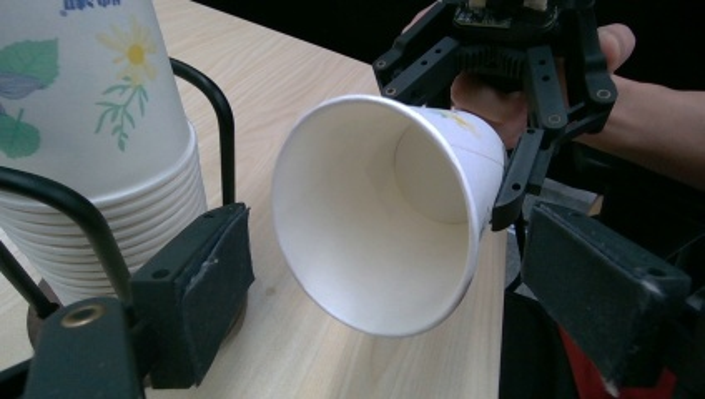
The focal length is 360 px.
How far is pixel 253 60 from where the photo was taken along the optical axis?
46.7 centimetres

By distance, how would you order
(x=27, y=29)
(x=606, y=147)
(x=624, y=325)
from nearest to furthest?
(x=624, y=325), (x=27, y=29), (x=606, y=147)

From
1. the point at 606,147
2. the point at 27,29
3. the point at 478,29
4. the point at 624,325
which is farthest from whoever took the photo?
the point at 606,147

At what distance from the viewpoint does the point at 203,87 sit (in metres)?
0.15

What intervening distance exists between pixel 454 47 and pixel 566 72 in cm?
5.3

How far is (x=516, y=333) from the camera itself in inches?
12.41

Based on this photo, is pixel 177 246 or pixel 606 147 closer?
pixel 177 246

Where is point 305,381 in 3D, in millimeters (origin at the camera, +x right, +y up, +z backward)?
(-26, -99, -196)

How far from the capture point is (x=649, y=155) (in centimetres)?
29.0

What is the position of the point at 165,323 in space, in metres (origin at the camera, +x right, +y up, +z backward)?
(-0.033, -0.022, -0.063)

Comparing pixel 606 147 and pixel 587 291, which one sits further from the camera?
pixel 606 147

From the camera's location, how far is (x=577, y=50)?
0.519 feet

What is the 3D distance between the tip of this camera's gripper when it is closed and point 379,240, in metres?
0.03

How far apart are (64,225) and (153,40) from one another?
0.07 metres

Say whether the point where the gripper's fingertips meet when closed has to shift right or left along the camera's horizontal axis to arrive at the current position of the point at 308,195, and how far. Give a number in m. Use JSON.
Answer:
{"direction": "left", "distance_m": 0.025}

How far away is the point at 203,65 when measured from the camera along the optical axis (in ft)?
1.41

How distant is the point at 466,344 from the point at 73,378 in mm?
226

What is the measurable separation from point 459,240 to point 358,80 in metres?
0.40

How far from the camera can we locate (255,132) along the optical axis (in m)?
0.35

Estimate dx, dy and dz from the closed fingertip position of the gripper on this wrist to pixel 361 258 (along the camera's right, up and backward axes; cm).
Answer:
(-0.6, -1.4, -2.0)

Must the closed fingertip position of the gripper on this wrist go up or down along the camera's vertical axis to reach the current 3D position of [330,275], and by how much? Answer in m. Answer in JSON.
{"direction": "down", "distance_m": 0.019}

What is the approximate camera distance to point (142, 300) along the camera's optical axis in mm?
62

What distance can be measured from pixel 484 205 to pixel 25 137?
0.429 ft

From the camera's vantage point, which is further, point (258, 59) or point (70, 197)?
point (258, 59)

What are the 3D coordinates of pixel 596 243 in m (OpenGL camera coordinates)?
(0.048, -0.009, -0.070)

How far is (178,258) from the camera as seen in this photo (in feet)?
0.22
